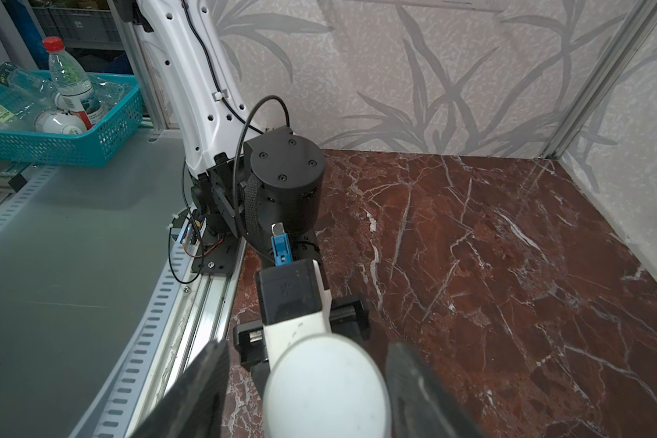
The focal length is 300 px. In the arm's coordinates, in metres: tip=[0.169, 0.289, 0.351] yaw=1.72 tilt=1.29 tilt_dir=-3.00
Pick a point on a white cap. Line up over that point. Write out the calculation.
White cap: pixel (325, 387)
Where the gripper would land: (307, 353)
Error right in the image ≈ 0.005 m
Error up in the image ≈ -0.009 m
Image right, in the arm's axes = (cos(yaw), sin(yaw)) = (cos(1.72), sin(1.72)) = (-0.149, 0.989)
Image up, in the arm's axes = (-sin(yaw), cos(yaw)) = (-0.989, -0.149)
Move = error right × image right + error up × image up = 0.005 × (-0.149, 0.989) + (-0.009) × (-0.989, -0.149) = (0.008, 0.006) m
Target = tip + move = (0.169, 0.289) + (0.008, 0.006) = (0.177, 0.295) m
Length of the move = √(0.008² + 0.006²) = 0.010 m
Lined up before moving (within 0.02 m)? 0.010 < 0.02, so yes
